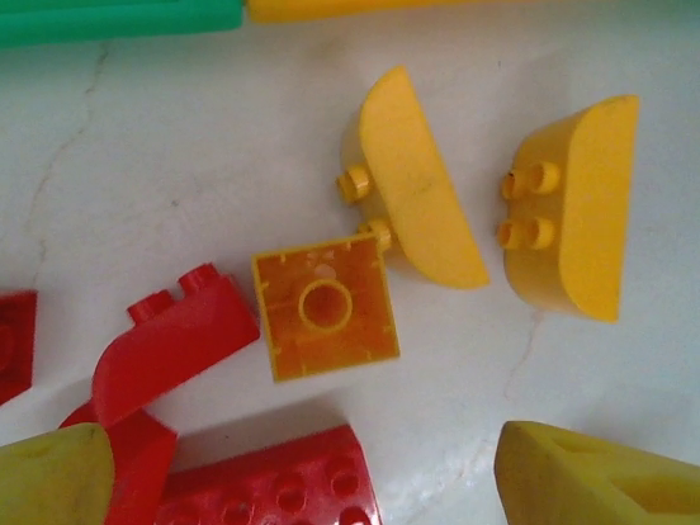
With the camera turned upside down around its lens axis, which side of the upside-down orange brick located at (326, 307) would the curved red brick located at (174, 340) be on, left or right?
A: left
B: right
B
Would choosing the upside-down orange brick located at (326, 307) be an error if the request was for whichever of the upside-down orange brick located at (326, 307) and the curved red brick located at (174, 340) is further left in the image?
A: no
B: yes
B
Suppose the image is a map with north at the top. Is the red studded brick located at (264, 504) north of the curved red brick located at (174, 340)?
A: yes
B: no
B
